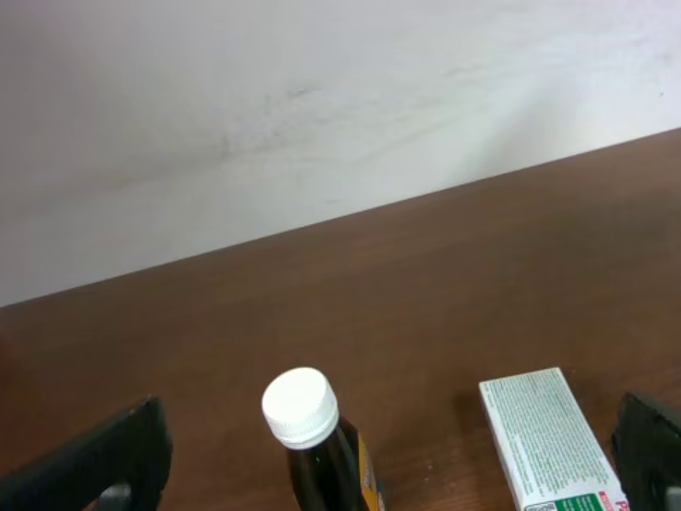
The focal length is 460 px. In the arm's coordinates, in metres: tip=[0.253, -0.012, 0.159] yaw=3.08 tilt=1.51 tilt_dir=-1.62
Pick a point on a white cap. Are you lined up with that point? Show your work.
White cap: at (298, 398)
Where the gripper would land if lowered straight down: below the image
Gap right in the image ≈ -0.048 m
Gap up in the image ≈ 0.058 m
Image right, in the arm's axes = (cos(yaw), sin(yaw)) = (cos(3.08), sin(3.08)) = (-0.998, 0.062)
Image up, in the arm's axes = (-sin(yaw), cos(yaw)) = (-0.062, -0.998)
Move = gap right × image right + gap up × image up = -0.048 × (-0.998, 0.062) + 0.058 × (-0.062, -0.998) = (0.044, -0.061) m
Target = tip + move = (0.253, -0.012) + (0.044, -0.061) = (0.297, -0.073) m
Length of the move = √(0.044² + (-0.061)²) = 0.075 m
Lined up (within 0.02 m)? 0.075 ≥ 0.02, so no
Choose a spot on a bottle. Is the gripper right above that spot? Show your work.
Bottle: at (332, 476)
Where the gripper would land if lowered straight down: below the image
Gap right in the image ≈ -0.045 m
Gap up in the image ≈ 0.051 m
Image right, in the arm's axes = (cos(yaw), sin(yaw)) = (cos(3.08), sin(3.08)) = (-0.998, 0.062)
Image up, in the arm's axes = (-sin(yaw), cos(yaw)) = (-0.062, -0.998)
Move = gap right × image right + gap up × image up = -0.045 × (-0.998, 0.062) + 0.051 × (-0.062, -0.998) = (0.042, -0.054) m
Target = tip + move = (0.253, -0.012) + (0.042, -0.054) = (0.295, -0.066) m
Length of the move = √(0.042² + (-0.054)²) = 0.068 m
Lined up (within 0.02 m)? 0.068 ≥ 0.02, so no
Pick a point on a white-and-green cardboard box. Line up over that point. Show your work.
White-and-green cardboard box: at (559, 474)
Where the gripper would land if lowered straight down: below the image
Gap right in the image ≈ 0.050 m
Gap up in the image ≈ 0.079 m
Image right, in the arm's axes = (cos(yaw), sin(yaw)) = (cos(3.08), sin(3.08)) = (-0.998, 0.062)
Image up, in the arm's axes = (-sin(yaw), cos(yaw)) = (-0.062, -0.998)
Move = gap right × image right + gap up × image up = 0.050 × (-0.998, 0.062) + 0.079 × (-0.062, -0.998) = (-0.055, -0.076) m
Target = tip + move = (0.253, -0.012) + (-0.055, -0.076) = (0.198, -0.088) m
Length of the move = √((-0.055)² + (-0.076)²) = 0.094 m
Lined up to begin with (within 0.02 m)? 0.094 ≥ 0.02, so no
